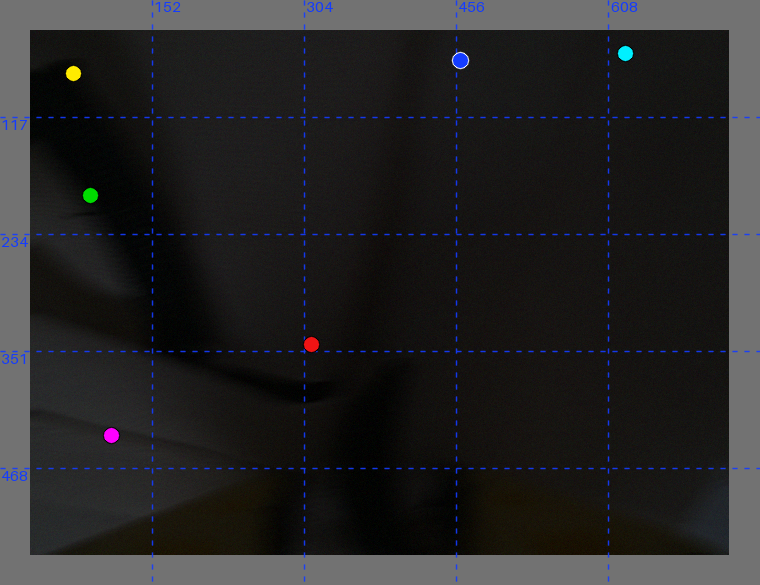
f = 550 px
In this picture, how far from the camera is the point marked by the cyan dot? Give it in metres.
0.078
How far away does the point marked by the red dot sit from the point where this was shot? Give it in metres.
0.086
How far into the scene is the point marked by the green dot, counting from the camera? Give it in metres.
0.082
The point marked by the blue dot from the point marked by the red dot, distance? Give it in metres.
0.048
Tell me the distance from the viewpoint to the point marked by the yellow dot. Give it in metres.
0.080
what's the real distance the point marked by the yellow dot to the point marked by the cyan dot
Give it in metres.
0.081
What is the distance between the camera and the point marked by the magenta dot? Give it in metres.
0.089
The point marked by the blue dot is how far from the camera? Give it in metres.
0.079
